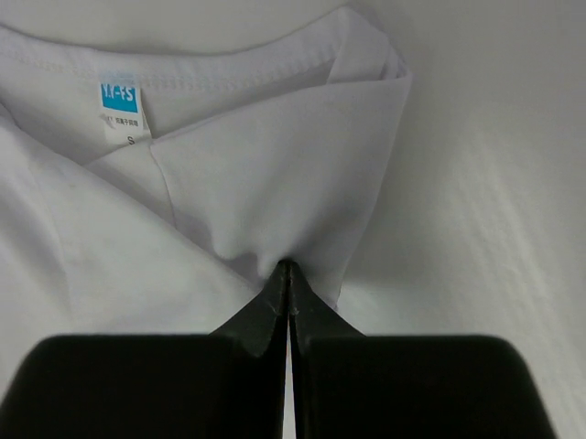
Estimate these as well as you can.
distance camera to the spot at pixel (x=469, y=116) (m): 0.112
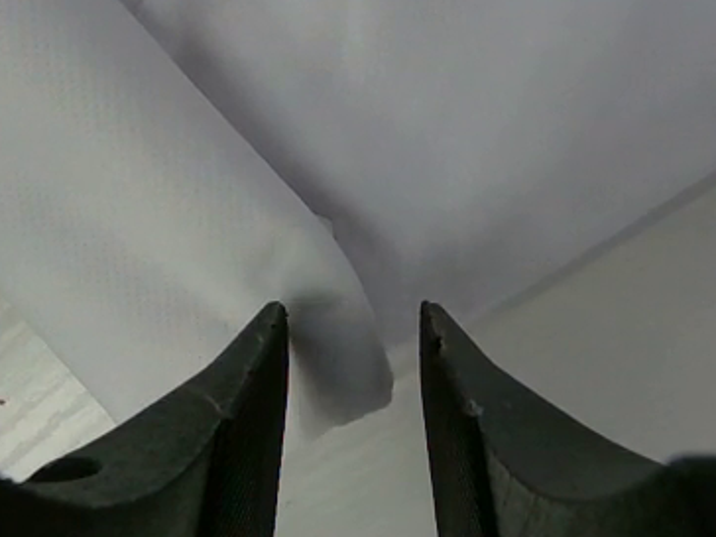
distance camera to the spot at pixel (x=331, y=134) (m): 0.157
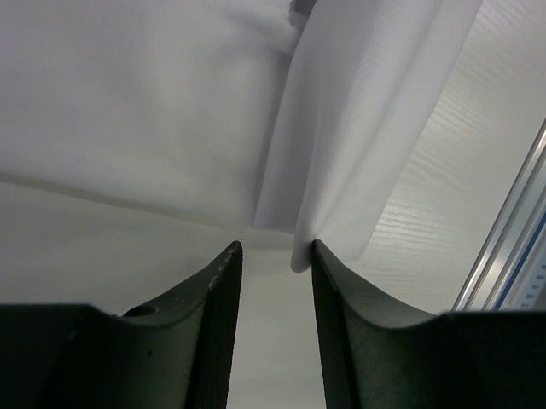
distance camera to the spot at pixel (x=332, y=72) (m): 0.136
